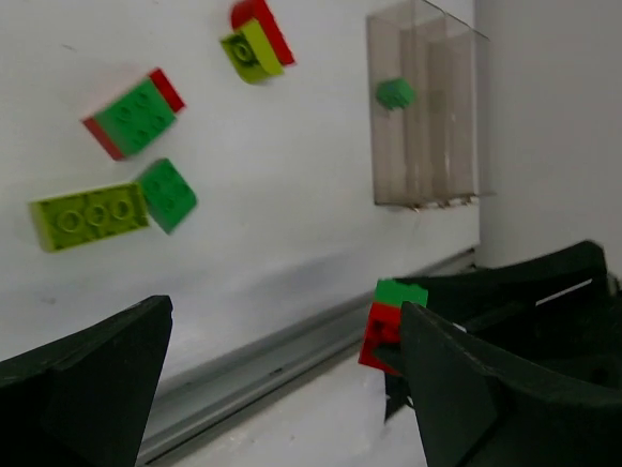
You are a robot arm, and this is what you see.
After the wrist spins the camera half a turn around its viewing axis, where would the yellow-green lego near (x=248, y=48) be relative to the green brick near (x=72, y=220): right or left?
left
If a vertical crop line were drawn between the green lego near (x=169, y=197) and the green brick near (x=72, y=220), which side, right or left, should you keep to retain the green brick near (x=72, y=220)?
left
